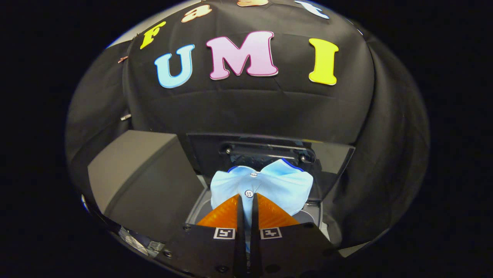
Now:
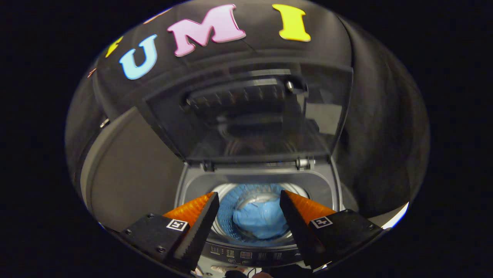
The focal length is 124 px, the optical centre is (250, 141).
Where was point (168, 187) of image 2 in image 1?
[186, 204]
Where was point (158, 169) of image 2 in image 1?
[182, 190]
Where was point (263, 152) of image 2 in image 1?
hidden
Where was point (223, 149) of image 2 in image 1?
hidden
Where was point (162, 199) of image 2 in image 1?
[179, 212]
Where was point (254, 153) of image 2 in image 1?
hidden
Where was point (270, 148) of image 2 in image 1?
hidden
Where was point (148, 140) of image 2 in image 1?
[180, 165]
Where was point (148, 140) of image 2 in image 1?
[179, 166]
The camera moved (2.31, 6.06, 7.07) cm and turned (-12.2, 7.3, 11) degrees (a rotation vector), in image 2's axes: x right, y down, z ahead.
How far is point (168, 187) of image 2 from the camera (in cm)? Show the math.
In image 1: (186, 204)
Lens distortion: too large to triangulate
Estimated depth ≈ 27.2 cm
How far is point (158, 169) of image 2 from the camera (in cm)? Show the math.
In image 1: (182, 190)
Lens distortion: too large to triangulate
Estimated depth ≈ 25.2 cm
